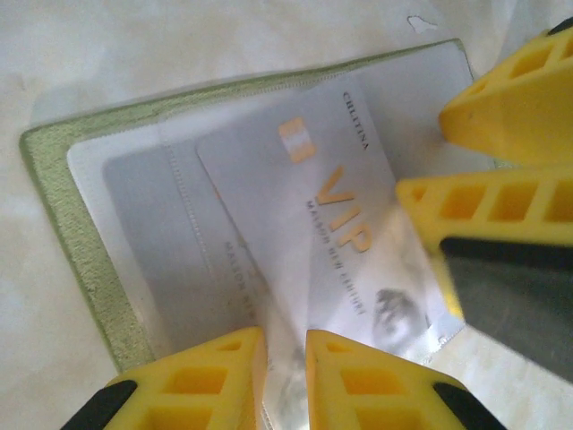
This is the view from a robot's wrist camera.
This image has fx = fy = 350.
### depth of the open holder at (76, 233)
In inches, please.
It's about 3.2 in away.

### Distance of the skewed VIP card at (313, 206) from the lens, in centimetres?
About 9.9 cm from the camera.

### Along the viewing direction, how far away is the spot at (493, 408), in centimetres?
The camera is 14.7 cm from the spot at (493, 408).

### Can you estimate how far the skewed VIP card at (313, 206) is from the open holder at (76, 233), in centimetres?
6.0 cm

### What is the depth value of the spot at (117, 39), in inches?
Around 3.4 in.

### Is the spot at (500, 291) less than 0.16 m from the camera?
Yes

